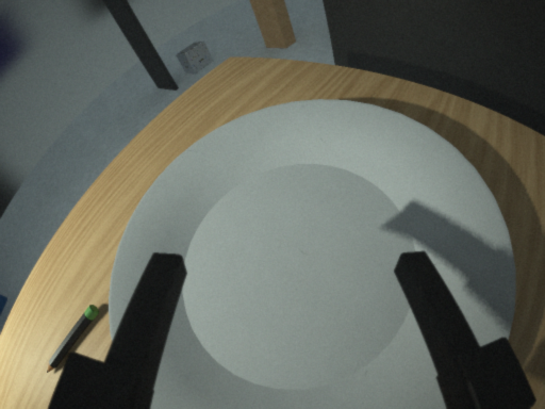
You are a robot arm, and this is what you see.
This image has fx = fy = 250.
### Quick one: depth of the plate at pixel column 314, row 259?
13.2 centimeters.

### How far does the pencil at pixel column 72, row 337 sit from the plate at pixel column 314, row 259?
20.1 centimeters.

### Find the depth of the pencil at pixel column 72, row 337.
13.9 centimeters.

### For point column 124, row 161 and point column 115, row 4, whose distance to the camera is larger?
Point column 115, row 4.

### Find the distance between point column 286, row 264 and the camera.
13.5 centimeters.

